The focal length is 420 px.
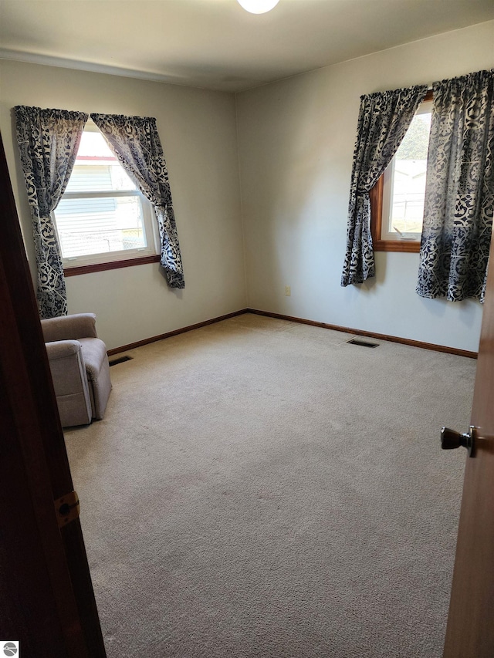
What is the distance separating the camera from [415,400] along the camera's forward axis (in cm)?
300

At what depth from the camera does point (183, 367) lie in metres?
3.83

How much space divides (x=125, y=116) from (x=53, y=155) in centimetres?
80

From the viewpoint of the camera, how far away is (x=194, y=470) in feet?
7.73

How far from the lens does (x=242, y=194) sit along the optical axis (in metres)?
5.11

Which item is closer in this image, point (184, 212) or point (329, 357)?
point (329, 357)

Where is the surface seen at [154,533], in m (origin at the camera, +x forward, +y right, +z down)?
(1.92, -0.42, 0.93)

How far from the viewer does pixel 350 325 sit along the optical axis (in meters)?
4.50

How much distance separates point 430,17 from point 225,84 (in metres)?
2.12

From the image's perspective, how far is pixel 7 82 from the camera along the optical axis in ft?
10.7

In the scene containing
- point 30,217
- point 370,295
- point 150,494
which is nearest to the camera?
point 150,494

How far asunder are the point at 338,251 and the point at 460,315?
4.37 feet

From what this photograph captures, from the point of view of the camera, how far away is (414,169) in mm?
3721

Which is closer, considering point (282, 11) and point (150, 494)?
point (150, 494)

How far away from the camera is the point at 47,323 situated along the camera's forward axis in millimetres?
3166

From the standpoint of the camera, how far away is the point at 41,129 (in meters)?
3.41

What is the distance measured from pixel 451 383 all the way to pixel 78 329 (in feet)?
9.52

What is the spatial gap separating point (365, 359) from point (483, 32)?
2.62 meters

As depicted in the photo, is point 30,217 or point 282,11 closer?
point 282,11

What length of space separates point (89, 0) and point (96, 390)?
7.67 feet

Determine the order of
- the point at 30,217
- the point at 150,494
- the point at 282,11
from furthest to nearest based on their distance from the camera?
the point at 30,217 > the point at 282,11 > the point at 150,494

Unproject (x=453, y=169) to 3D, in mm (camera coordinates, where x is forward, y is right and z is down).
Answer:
(3373, 1641, -1270)

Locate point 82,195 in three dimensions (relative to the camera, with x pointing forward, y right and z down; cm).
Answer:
(386, -149, -121)
